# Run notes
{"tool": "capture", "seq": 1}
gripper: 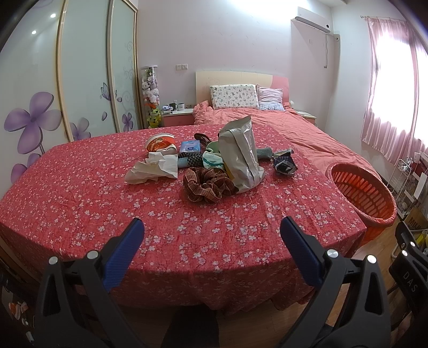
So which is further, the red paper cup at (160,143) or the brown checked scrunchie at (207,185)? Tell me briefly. The more distant is the red paper cup.
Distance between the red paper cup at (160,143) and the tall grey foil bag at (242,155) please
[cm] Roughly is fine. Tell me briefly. Close to 23 cm.
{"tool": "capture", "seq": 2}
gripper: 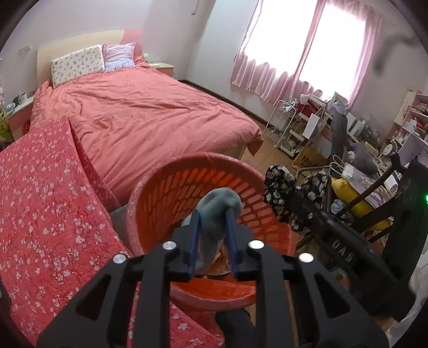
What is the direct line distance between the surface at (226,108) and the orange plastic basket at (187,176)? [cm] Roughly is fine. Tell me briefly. Roughly 93 cm.
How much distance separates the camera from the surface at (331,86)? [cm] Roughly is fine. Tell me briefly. 139 cm, roughly.
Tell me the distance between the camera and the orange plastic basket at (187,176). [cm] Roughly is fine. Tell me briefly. I'd estimate 34 cm.
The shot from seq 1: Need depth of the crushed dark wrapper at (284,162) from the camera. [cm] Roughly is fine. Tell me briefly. The depth is 34 cm.
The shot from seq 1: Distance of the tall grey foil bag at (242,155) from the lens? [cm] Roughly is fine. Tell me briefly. Approximately 30 cm.
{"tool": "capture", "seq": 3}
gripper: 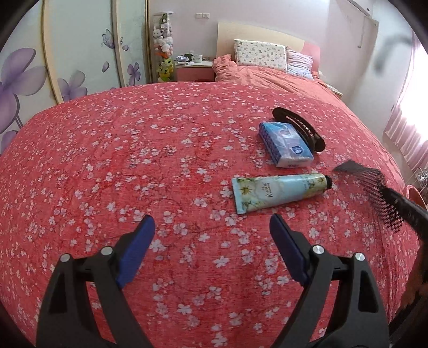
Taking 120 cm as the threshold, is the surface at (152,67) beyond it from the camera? yes
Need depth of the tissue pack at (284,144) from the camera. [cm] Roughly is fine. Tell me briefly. Estimated at 19 cm.
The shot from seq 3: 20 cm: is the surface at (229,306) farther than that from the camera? no
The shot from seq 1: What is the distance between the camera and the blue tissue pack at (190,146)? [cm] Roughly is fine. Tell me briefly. Looks like 43 cm.
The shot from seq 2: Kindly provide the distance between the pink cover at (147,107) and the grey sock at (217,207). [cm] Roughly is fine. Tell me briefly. It's about 100 cm.
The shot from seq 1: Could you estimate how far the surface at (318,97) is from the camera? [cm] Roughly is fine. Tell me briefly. Maybe 237 cm.
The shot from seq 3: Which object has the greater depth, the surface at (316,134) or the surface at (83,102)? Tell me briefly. My answer is the surface at (83,102).
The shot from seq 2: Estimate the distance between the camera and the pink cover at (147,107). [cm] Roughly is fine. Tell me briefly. Maybe 91 cm.
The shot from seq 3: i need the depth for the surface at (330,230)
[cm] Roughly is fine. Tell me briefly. Depth: 14 cm.
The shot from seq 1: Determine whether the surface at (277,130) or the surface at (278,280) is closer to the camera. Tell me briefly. The closer one is the surface at (278,280).
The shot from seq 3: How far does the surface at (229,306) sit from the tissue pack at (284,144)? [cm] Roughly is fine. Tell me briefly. ~18 cm
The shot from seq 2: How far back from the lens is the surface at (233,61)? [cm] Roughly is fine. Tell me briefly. Roughly 205 cm from the viewpoint.
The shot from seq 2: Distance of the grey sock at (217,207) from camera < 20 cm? yes
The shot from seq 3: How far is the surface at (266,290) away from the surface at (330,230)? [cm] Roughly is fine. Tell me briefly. Approximately 10 cm.
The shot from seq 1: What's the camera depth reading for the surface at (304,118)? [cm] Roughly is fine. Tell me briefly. Depth: 220 cm.
